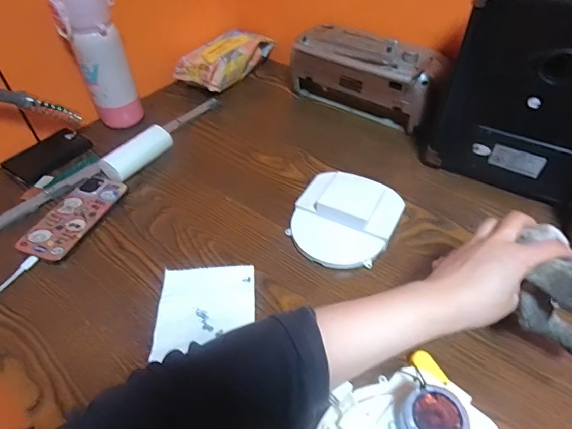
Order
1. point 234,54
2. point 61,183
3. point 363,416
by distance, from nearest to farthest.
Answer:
point 363,416, point 61,183, point 234,54

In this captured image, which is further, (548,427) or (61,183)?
(61,183)

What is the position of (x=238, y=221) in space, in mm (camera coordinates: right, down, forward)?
(-62, 10, 505)

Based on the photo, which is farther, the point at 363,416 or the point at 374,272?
the point at 374,272

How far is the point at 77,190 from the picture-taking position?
1.752ft

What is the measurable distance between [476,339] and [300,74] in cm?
50.0

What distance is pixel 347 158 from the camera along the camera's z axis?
23.94 inches

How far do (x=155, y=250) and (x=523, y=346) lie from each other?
0.416m

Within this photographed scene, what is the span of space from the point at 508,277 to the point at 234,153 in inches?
16.26

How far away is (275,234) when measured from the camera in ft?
1.604

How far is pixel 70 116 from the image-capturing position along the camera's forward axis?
571 millimetres

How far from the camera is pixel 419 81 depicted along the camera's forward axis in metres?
0.559

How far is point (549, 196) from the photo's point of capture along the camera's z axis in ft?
1.605

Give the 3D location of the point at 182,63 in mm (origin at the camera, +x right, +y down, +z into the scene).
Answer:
(-185, -270, 688)

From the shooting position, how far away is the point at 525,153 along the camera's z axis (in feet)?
1.584

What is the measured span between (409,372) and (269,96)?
0.534m

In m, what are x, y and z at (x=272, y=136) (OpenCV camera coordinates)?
(-0.022, -0.128, 0.634)

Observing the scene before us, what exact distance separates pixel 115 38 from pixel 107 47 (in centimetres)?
2.1

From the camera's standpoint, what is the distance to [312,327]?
25.5 centimetres

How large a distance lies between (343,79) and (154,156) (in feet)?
1.067

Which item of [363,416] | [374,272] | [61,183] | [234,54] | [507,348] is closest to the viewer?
[363,416]

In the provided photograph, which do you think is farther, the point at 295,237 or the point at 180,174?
the point at 180,174

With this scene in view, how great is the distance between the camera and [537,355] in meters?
0.377
